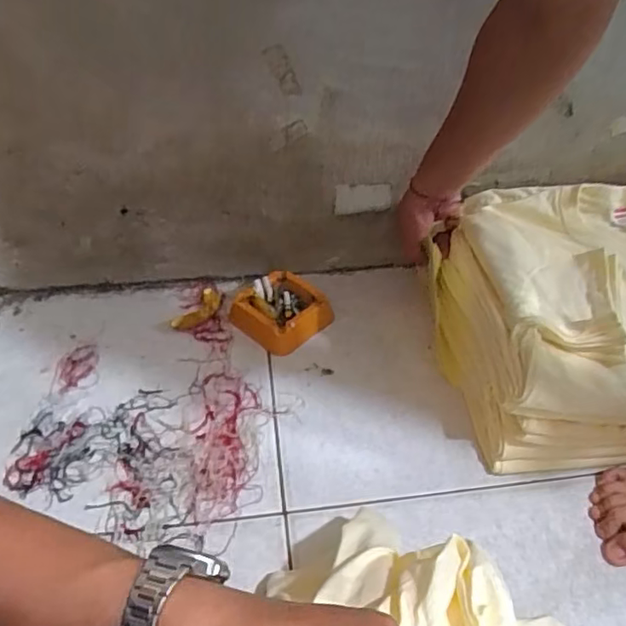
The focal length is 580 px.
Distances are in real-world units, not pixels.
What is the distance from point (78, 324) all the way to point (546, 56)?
63.5cm

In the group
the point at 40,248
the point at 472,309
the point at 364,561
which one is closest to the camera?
the point at 364,561

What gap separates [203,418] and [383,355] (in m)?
0.244

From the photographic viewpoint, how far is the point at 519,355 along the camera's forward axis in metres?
0.574

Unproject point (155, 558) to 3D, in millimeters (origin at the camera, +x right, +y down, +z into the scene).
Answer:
(-80, 126, 298)

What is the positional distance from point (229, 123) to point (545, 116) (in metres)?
0.377

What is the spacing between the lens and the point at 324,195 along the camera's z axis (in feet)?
2.575

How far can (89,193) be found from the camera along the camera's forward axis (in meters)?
0.756

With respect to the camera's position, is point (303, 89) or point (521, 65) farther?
point (303, 89)

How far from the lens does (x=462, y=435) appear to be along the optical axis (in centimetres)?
67.0

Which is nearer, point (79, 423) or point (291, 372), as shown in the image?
point (79, 423)

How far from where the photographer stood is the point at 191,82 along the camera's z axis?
0.665 metres

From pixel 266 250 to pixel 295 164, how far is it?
14.2cm

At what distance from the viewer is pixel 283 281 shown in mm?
823

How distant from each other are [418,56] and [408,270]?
313 millimetres

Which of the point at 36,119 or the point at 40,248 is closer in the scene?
the point at 36,119

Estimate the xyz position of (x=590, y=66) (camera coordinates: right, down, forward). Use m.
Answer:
(0.314, -0.277, 0.656)

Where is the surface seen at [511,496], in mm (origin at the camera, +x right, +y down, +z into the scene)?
(219, 202, 621)

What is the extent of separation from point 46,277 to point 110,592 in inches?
24.67

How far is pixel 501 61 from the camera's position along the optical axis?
537 mm

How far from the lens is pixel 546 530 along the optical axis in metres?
0.590

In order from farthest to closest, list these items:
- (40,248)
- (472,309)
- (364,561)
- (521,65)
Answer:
(40,248)
(472,309)
(521,65)
(364,561)

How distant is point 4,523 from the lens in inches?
12.46
